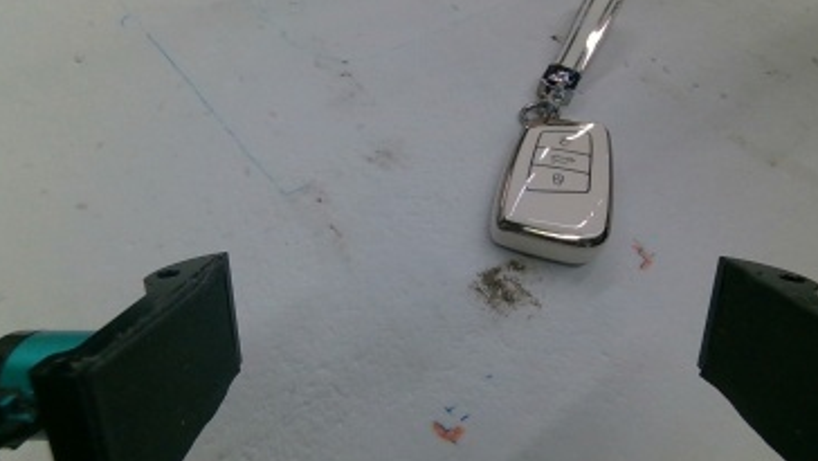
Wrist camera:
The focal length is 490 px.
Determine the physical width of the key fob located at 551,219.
approximately 3.8 cm
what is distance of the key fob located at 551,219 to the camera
approximately 16.9 cm
